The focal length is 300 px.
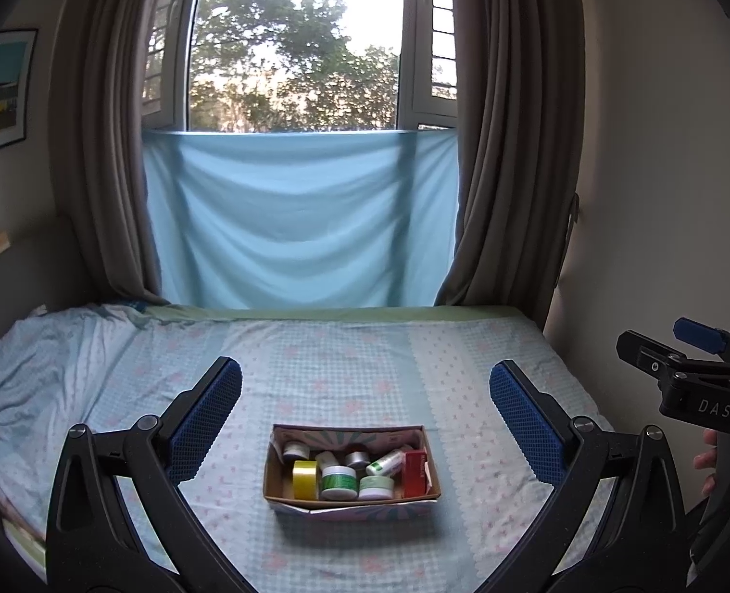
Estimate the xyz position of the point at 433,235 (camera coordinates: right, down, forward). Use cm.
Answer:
(28.3, -24.8, 118.2)

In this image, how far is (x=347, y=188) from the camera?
1050mm

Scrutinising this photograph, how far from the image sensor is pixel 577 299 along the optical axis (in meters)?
0.935

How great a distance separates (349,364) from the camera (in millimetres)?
841

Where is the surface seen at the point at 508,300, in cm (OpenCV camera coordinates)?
(60.4, 2.3, 114.8)

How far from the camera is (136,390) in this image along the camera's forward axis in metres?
0.649

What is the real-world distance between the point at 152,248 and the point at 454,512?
1.363m

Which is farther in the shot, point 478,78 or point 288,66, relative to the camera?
point 288,66

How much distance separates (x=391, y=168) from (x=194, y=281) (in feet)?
3.247

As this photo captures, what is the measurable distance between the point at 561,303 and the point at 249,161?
4.437 feet

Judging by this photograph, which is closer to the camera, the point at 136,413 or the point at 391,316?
the point at 136,413

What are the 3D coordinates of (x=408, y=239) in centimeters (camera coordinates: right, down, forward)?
(17.5, -23.0, 118.2)

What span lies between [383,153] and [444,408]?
34.32 inches

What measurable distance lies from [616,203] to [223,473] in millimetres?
1354

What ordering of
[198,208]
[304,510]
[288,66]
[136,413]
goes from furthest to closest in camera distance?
[198,208]
[288,66]
[136,413]
[304,510]

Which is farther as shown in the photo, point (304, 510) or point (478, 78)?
point (478, 78)

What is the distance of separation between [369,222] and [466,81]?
0.644m

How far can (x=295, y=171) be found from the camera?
1.001 meters

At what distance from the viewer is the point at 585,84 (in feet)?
2.135

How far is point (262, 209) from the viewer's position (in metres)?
1.061

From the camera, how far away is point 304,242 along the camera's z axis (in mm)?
1146

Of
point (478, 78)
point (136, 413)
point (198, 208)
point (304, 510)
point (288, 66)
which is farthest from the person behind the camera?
point (198, 208)

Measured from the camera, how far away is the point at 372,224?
1.134 metres
